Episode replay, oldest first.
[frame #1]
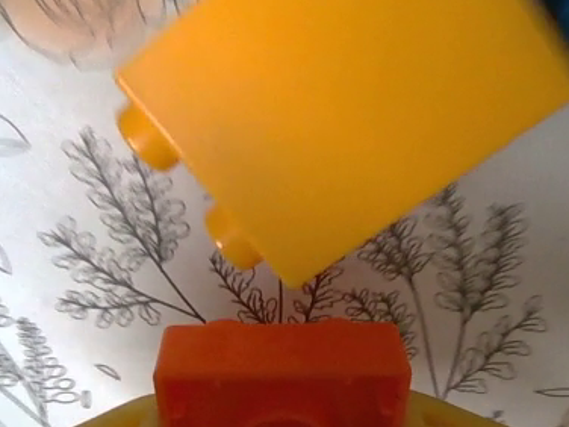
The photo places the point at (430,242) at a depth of 0.10 metres.
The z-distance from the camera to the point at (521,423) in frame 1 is 0.11 metres.
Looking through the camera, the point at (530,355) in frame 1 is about 0.11 metres away.
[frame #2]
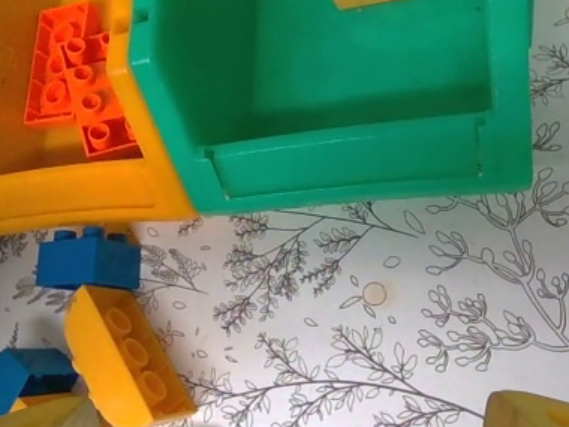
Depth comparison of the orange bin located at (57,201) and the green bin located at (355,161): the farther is the orange bin.
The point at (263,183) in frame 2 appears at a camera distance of 0.21 metres.
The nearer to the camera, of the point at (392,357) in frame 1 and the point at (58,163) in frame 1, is the point at (392,357) in frame 1.
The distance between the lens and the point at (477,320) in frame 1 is 0.10 metres.
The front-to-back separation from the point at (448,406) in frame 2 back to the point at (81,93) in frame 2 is 0.05 metres.
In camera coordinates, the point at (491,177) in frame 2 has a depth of 0.18 metres.
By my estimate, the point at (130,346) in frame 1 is 0.11 metres from the camera.
